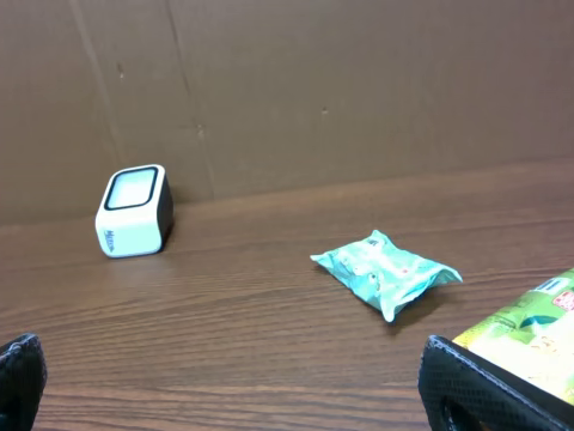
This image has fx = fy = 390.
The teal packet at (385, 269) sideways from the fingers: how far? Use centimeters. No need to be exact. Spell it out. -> fourteen centimetres right
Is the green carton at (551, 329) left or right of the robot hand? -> right
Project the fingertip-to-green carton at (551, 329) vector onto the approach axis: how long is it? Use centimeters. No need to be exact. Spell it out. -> twelve centimetres
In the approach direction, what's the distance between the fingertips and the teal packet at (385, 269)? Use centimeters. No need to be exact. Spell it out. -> twenty-three centimetres
